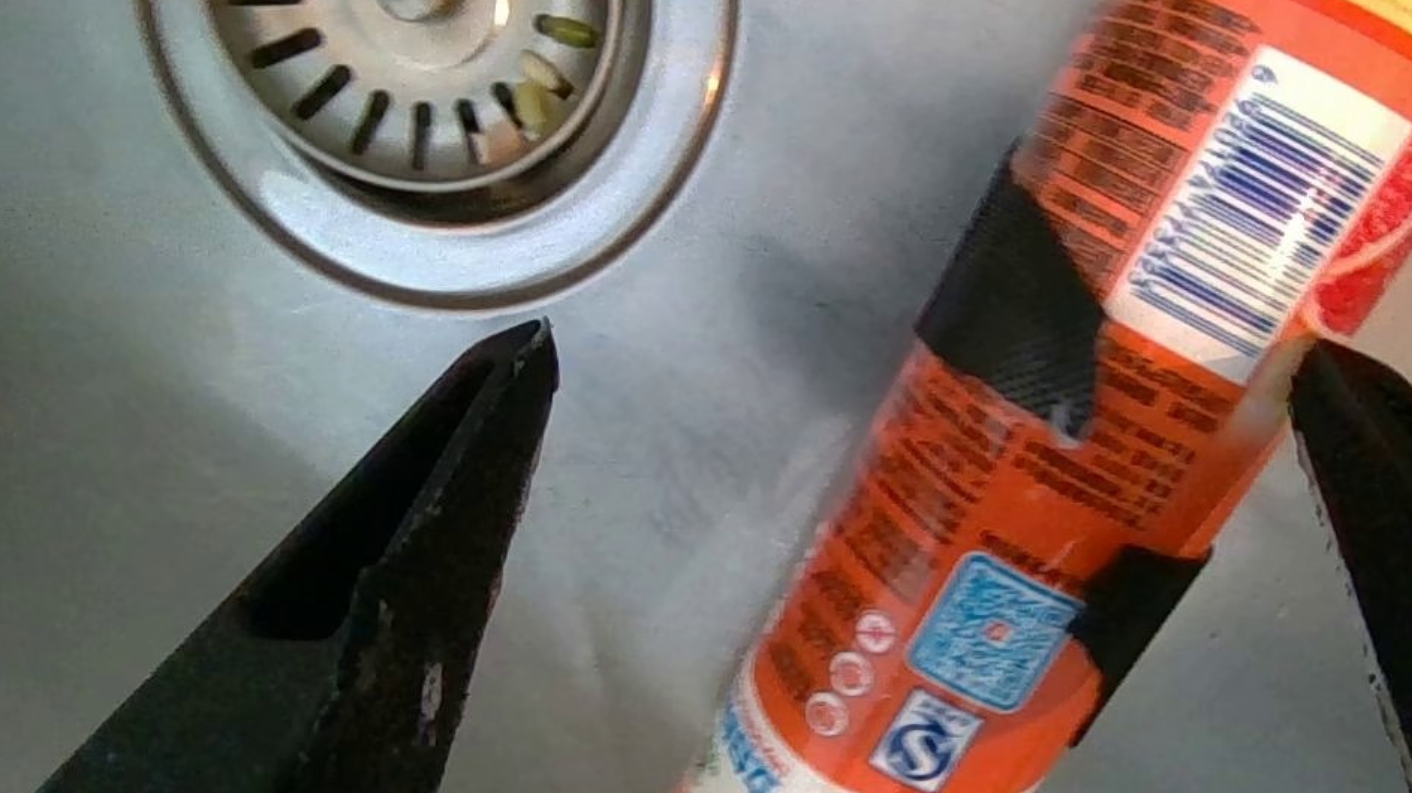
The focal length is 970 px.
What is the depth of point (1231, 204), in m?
0.114
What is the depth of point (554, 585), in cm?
20.2
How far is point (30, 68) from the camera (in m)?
0.182
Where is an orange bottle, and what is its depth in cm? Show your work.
Position in the image: (1059, 490)
Opposite edges: (945, 270), (1255, 476)
Apparent size = sqrt((1255 - 945)^2 + (476 - 270)^2) = 372 px
Real size ≈ 5.0 cm
Distance = focal length * real size / apparent size = 970 * 5.0 / 372 = 13.0 cm
